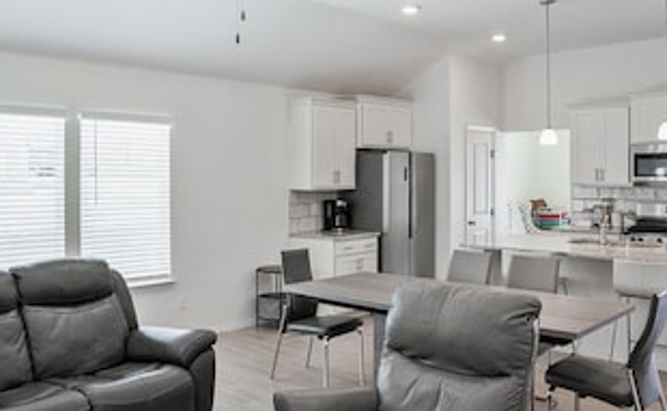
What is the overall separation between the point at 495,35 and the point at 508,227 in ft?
10.2

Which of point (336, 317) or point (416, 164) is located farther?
point (416, 164)

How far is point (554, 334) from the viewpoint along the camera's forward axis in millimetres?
3218

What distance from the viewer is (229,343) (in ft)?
19.5

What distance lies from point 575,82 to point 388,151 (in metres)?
2.34

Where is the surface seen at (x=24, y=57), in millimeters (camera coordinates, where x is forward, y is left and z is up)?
(5019, 2471, 1186)

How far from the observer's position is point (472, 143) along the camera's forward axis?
313 inches

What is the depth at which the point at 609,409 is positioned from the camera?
439cm

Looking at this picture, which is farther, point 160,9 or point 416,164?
point 416,164

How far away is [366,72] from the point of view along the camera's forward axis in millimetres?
7299

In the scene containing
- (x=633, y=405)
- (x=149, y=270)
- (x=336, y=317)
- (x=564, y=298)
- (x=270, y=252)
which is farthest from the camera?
(x=270, y=252)

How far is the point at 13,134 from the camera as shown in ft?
16.3

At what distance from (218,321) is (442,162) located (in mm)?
3187

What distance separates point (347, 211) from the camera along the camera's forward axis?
306 inches

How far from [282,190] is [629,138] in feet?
12.4

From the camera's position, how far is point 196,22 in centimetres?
527

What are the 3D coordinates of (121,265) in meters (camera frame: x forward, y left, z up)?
(5.68, 1.90, -0.54)

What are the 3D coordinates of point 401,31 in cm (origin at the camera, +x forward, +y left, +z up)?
(663, -66, 176)

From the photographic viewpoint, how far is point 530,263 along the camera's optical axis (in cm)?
472

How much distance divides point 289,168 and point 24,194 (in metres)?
2.88

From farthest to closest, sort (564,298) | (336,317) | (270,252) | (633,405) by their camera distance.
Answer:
(270,252) → (336,317) → (564,298) → (633,405)

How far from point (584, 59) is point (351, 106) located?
279 centimetres
